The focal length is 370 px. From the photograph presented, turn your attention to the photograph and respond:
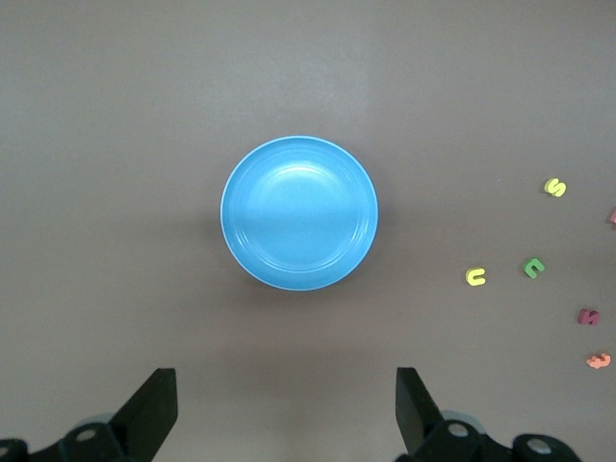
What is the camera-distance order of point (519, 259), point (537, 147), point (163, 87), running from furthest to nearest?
point (519, 259)
point (537, 147)
point (163, 87)

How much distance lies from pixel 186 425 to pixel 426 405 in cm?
53.7

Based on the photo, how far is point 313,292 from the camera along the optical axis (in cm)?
51.4

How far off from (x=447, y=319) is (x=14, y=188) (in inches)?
23.52

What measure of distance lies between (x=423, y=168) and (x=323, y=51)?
19.1 centimetres

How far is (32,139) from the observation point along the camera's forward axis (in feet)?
1.48

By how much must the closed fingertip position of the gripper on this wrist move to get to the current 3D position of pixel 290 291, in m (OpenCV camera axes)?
(-0.018, 0.014, 0.347)

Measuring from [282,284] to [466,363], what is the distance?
303 mm

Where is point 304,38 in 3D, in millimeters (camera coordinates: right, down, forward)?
(-8, -235, 441)

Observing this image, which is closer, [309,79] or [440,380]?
[309,79]

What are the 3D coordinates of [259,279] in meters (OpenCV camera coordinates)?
(-0.067, 0.057, 0.482)

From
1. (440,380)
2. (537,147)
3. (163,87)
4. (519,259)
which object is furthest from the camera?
(440,380)

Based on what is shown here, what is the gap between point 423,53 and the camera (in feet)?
1.48

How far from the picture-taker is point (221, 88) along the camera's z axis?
1.473 feet

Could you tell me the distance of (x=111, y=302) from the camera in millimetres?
502

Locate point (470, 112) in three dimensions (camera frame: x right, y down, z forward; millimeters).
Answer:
(202, -156, 471)

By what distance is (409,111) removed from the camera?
1.530ft

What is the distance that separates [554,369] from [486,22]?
1.644 ft

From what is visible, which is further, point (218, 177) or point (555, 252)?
point (555, 252)

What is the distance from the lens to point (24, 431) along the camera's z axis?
537mm

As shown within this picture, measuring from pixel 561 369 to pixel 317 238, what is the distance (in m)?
0.43

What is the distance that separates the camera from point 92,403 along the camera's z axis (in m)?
0.53

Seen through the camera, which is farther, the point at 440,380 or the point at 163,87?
the point at 440,380

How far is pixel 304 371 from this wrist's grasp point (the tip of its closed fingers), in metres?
0.40

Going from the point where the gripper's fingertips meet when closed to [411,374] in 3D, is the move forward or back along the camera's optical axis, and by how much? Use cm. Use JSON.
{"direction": "back", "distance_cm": 2.5}

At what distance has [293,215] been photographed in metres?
0.48

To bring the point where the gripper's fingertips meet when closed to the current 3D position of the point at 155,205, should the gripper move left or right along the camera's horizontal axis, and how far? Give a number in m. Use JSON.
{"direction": "left", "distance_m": 0.189}
